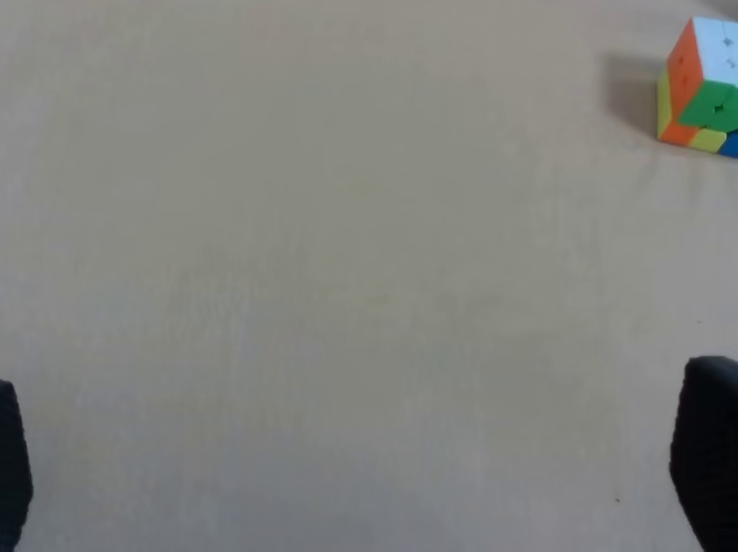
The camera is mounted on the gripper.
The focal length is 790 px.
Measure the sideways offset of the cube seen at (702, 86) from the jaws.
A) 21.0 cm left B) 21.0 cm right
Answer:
B)
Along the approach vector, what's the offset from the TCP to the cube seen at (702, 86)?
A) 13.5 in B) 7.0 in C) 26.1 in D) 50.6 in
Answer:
A)
